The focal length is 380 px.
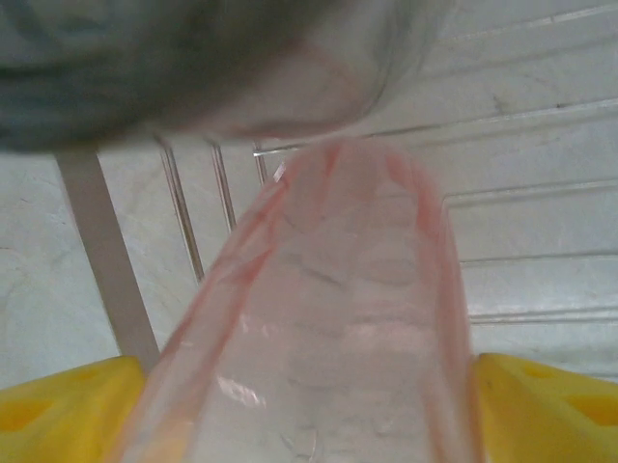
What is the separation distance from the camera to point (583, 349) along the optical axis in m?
0.192

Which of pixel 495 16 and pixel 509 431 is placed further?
pixel 495 16

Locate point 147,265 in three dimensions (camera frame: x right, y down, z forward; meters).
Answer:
(-0.094, 0.020, 0.228)

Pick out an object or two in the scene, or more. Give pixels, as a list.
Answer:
- pink-red cup [338,318]

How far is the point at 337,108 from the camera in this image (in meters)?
0.176

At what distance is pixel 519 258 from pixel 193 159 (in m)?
0.171

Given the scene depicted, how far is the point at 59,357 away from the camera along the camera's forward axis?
0.269 meters

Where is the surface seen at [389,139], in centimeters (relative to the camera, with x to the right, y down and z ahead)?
(4.0, -4.4, 17.7)

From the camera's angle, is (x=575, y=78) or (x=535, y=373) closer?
(x=535, y=373)

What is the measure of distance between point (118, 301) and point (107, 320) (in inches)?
0.76

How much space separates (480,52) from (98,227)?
221 millimetres

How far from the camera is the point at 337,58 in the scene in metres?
0.169

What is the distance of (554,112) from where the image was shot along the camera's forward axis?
16.0 centimetres

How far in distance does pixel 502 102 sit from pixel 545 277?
0.087m

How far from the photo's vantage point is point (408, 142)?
17.5 centimetres

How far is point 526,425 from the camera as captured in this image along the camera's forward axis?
72 mm

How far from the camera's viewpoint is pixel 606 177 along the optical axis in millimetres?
164

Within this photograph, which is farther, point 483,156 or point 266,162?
point 266,162
